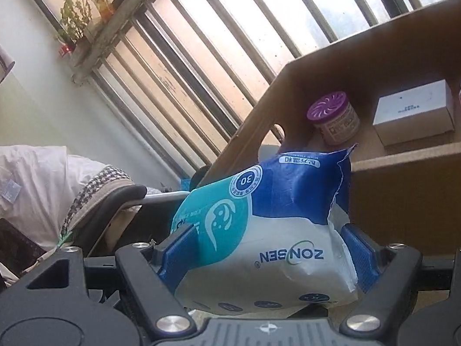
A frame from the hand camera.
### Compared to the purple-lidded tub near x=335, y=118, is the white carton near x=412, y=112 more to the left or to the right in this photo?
right

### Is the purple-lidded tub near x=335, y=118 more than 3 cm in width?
yes

